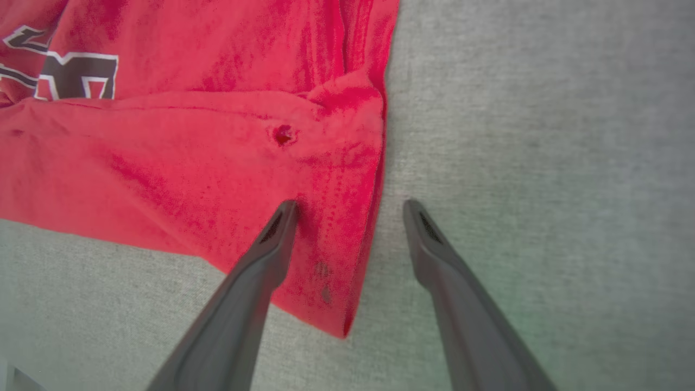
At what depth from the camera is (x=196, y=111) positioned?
0.396 feet

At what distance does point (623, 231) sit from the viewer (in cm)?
8.5

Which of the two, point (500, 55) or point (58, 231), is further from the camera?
point (58, 231)

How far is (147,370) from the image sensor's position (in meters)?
0.144

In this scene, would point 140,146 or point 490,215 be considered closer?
point 490,215

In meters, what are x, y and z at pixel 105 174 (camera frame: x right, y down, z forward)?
(-0.131, -0.009, 0.140)

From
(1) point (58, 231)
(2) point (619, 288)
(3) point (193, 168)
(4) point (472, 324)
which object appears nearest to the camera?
(4) point (472, 324)

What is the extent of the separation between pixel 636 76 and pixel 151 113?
0.201m

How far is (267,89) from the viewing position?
0.120 meters

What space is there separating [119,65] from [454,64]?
7.21 inches

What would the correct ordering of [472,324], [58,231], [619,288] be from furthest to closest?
[58,231]
[619,288]
[472,324]

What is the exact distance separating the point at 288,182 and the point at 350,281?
0.049m

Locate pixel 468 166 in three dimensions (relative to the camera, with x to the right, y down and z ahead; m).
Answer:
(0.046, -0.009, 0.099)

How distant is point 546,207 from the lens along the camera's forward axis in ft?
0.300

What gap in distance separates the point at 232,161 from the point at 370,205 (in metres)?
0.067

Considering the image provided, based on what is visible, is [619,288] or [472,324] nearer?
[472,324]

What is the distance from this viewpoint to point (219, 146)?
120mm

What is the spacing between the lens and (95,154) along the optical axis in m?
0.142

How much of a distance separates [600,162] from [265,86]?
13.4 cm

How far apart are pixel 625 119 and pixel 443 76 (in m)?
0.064

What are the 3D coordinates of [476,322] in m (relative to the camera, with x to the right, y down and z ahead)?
(0.031, 0.031, 0.061)

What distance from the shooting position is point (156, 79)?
141mm

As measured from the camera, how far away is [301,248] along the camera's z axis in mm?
112
